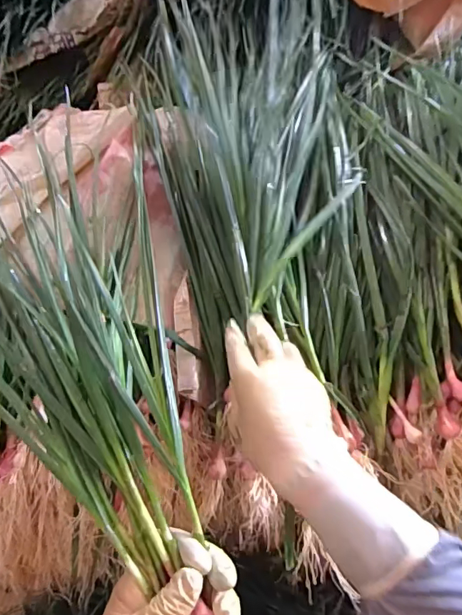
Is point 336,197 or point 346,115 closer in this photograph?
point 336,197

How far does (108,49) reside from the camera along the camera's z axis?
0.804m

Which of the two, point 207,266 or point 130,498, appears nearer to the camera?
point 130,498

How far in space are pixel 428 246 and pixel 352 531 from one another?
32.2 cm

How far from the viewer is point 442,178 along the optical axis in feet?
1.792

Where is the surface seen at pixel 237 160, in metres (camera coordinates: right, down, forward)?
(0.003, -0.154, 0.551)

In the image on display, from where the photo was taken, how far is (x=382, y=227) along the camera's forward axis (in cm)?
53.8

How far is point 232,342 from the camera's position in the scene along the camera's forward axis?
0.405 metres

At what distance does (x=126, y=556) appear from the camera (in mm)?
281

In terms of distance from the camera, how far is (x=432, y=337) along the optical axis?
480mm

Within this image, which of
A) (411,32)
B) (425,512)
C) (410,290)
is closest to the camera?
(425,512)

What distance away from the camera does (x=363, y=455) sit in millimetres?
434

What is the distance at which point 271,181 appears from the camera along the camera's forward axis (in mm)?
524

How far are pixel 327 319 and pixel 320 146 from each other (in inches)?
8.42

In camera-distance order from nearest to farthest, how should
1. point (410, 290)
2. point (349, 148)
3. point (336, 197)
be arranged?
point (410, 290) → point (336, 197) → point (349, 148)

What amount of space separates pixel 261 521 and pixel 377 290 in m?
0.255

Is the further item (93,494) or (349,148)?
(349,148)

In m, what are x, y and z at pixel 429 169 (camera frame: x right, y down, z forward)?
(0.204, -0.139, 0.557)

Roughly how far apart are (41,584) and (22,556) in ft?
0.128

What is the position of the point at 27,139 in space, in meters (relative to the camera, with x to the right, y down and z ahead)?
(-0.288, -0.229, 0.678)

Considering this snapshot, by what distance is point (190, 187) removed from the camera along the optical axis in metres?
0.529

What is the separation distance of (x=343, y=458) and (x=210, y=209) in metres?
0.291

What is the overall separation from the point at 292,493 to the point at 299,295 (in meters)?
0.229
